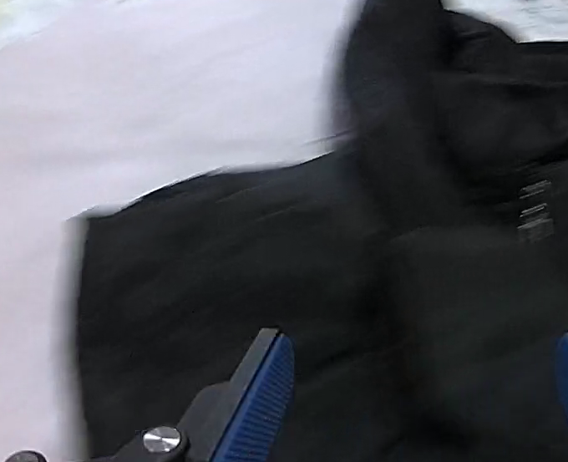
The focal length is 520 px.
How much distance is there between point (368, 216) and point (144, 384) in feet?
0.456

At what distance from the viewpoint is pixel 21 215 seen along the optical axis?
10.20 inches

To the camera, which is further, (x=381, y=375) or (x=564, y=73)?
(x=564, y=73)

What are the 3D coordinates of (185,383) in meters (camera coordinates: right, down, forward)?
(-0.036, 0.052, 0.172)

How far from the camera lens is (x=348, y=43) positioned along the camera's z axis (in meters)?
0.325

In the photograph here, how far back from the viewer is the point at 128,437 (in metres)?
0.163

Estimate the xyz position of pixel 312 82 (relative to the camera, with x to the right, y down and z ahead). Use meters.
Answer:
(0.019, -0.113, 0.381)

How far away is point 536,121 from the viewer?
30.5 cm

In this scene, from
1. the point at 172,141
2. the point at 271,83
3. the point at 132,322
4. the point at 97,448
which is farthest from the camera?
the point at 271,83

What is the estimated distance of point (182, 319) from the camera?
0.608 ft

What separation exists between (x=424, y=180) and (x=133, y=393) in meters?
0.180

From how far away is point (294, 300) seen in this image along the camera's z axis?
0.626 ft

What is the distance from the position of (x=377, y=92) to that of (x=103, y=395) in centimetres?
22.1

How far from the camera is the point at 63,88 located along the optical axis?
0.329m

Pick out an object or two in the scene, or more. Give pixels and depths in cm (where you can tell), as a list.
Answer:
- pink flowered bed [96, 30]: 38.4 cm
- black hooded jacket [514, 297]

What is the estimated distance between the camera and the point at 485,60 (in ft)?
1.252

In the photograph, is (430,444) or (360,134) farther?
(360,134)

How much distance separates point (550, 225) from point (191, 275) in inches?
7.95
